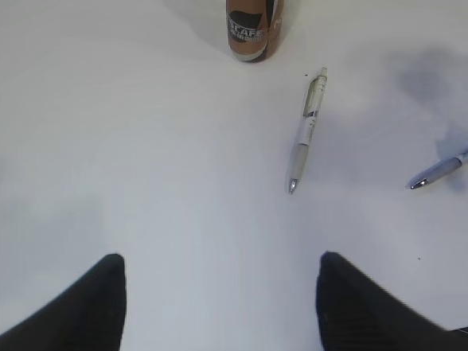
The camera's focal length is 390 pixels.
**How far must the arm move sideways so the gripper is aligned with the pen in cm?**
9.6 cm to the right

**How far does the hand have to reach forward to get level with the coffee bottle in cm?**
31.5 cm

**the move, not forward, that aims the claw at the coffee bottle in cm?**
3.5 cm to the right, 6.7 cm up

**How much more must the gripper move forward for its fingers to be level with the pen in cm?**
30.3 cm

